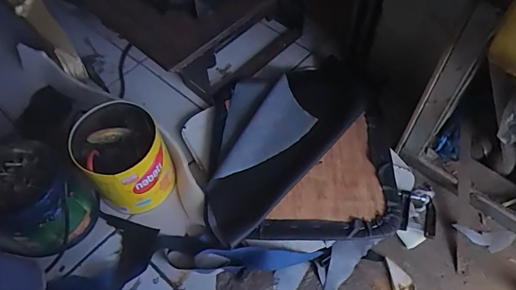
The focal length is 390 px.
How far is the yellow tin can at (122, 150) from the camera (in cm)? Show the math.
Opposite edges: (90, 109), (162, 201)
Real size ≈ 21.8 cm
Size in pixels = sqrt((162 - 90)^2 + (201 - 109)^2) = 117 px
Distance from the camera = focal length * real size / size in pixels = 390 * 21.8 / 117 = 72.7 cm
